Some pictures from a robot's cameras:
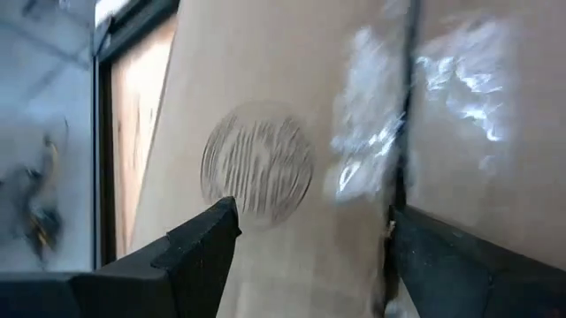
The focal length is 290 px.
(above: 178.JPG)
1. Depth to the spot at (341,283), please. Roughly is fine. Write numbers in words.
ten centimetres
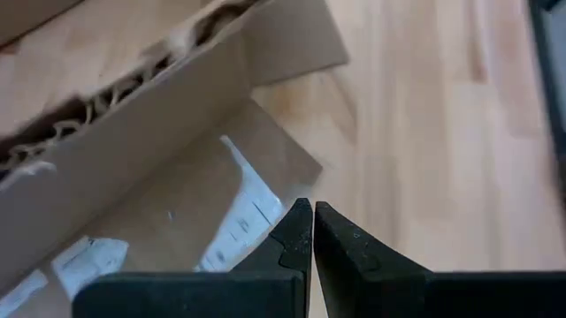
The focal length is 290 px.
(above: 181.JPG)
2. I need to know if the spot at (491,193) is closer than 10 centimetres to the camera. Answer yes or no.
no
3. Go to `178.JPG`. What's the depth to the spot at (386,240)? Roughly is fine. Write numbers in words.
ten centimetres
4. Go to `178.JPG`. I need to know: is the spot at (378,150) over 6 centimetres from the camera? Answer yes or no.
yes
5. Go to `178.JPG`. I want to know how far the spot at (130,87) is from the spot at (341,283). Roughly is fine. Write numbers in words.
thirty-eight centimetres
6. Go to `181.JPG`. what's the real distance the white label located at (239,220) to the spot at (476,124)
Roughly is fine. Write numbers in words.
twenty-seven centimetres
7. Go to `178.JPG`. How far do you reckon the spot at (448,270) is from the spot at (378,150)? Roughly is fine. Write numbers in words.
five centimetres
